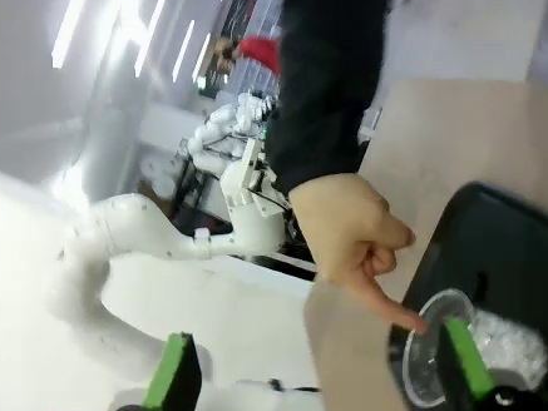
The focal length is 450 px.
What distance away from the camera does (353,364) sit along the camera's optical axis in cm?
69.5

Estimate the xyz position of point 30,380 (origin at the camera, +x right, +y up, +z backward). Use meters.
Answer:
(-1.300, -0.939, -2.035)

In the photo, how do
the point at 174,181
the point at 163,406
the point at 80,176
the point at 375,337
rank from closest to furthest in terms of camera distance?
the point at 163,406 → the point at 375,337 → the point at 80,176 → the point at 174,181

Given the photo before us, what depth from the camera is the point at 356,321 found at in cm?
73.7

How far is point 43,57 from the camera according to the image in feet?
8.776

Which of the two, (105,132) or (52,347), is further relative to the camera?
(105,132)

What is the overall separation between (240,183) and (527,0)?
6.316 ft

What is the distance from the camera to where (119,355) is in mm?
821

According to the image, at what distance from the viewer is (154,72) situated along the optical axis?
208.52 inches

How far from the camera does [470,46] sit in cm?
228.3

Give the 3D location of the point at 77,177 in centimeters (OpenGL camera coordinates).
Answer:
(-193.7, 26.9, -413.1)

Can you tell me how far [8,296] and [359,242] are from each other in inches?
83.70

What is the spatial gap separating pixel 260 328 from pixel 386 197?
1338 mm

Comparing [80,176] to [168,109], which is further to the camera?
[168,109]

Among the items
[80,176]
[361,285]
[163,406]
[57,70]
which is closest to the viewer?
[163,406]

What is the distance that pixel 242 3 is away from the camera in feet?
20.593

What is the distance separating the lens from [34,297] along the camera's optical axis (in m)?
1.922

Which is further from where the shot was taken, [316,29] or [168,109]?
[168,109]

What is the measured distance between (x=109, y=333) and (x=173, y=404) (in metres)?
0.788

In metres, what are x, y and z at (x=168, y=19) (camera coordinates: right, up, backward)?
(-1.267, 2.214, -4.952)

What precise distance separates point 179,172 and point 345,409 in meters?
4.936

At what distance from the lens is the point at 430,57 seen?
112.08 inches

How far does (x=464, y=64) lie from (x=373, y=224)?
2348 millimetres
